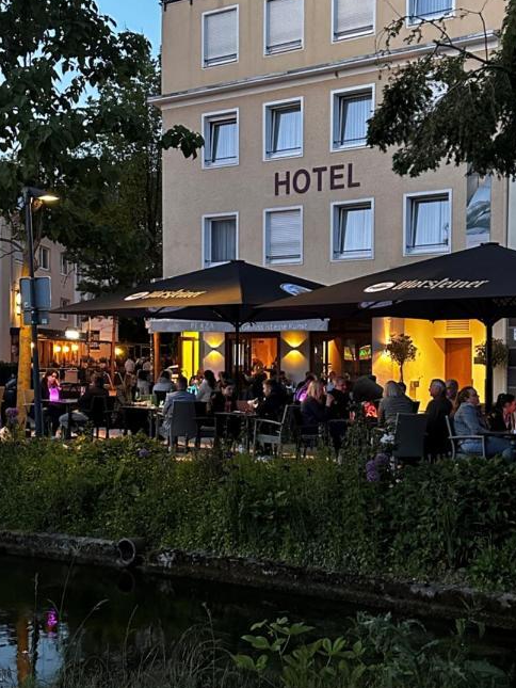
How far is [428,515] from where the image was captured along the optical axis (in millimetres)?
8713

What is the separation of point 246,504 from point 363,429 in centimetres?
174

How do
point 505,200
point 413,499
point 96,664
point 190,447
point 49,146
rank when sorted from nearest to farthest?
point 96,664
point 413,499
point 49,146
point 190,447
point 505,200

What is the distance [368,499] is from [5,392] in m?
12.2

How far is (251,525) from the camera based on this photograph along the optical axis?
9641 mm

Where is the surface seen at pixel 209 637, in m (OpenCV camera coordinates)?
(-0.39, 2.34, 7.86)

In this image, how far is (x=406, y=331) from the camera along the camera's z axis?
26418 millimetres

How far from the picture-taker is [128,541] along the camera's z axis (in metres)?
10.1

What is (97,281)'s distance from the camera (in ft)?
135

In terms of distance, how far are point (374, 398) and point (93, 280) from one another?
87.9ft

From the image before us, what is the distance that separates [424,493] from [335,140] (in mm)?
20154

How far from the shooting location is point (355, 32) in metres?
27.4

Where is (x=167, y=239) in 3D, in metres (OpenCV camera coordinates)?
(-2.80, -3.25, 30.95)

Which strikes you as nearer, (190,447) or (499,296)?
(499,296)

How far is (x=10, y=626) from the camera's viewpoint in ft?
26.6

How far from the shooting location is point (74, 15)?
12807mm

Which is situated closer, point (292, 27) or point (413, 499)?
point (413, 499)

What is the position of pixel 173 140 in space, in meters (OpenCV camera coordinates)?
(-1.09, -2.61, 12.79)

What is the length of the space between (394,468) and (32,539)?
413 centimetres

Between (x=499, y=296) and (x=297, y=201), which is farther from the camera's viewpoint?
(x=297, y=201)

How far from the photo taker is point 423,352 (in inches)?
1037

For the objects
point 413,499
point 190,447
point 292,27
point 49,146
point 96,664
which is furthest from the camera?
point 292,27

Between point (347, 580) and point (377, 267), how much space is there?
60.9 ft
